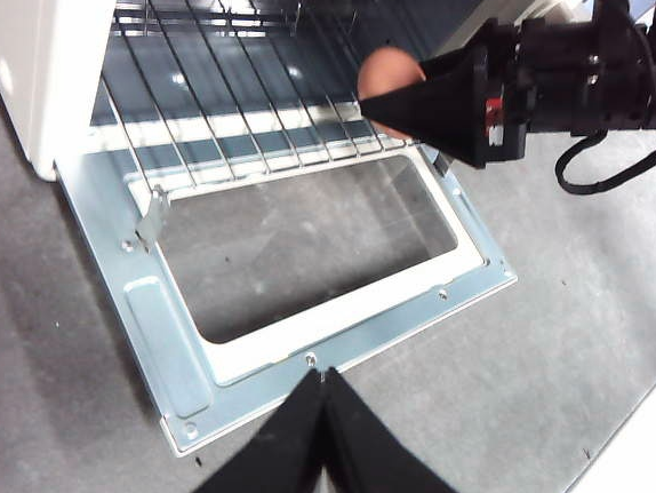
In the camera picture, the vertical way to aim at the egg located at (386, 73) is up.
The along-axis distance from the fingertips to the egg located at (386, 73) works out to 25.2 centimetres.
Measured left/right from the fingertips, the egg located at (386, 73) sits 4.0 centimetres right.
